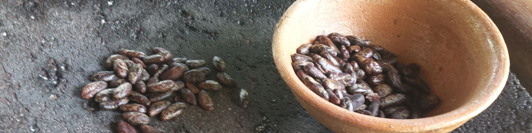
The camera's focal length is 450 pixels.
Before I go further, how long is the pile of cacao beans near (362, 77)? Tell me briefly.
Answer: Roughly 13.5 cm.
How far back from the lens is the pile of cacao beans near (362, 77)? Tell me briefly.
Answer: Roughly 40.9 cm from the viewpoint.
